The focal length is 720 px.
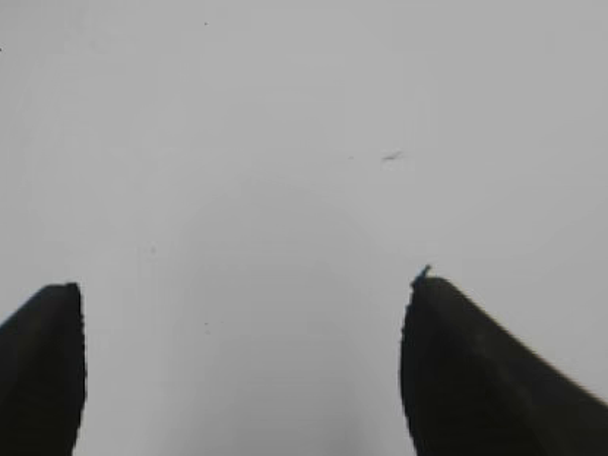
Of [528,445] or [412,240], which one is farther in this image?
[412,240]

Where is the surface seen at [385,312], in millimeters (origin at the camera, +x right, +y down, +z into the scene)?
(37, 38, 334)

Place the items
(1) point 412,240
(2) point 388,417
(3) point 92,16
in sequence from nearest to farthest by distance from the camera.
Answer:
(2) point 388,417
(1) point 412,240
(3) point 92,16

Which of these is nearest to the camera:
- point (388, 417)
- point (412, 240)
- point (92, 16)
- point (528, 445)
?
point (528, 445)

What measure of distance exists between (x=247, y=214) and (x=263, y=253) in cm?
2.4

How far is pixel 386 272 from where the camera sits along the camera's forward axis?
0.34 metres

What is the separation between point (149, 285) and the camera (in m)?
0.33

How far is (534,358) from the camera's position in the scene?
96 millimetres

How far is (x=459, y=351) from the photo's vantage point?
9.8 centimetres

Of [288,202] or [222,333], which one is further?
[288,202]

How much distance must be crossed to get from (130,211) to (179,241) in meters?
0.03

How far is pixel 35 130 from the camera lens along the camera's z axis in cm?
37.2

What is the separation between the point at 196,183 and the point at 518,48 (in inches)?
8.18

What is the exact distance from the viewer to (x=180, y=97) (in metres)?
0.39

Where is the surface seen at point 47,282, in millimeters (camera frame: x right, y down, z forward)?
(-119, 26, 329)

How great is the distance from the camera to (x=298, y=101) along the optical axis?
15.54 inches

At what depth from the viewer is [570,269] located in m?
0.35

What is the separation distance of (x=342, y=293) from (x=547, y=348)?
0.304 feet

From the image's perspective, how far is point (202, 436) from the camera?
0.30 metres

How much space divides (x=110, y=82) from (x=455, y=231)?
0.20 m

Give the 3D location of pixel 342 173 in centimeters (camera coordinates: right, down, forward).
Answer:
(2.0, -2.8, 37.2)

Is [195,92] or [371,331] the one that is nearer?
[371,331]

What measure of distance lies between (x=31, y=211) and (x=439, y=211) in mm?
203
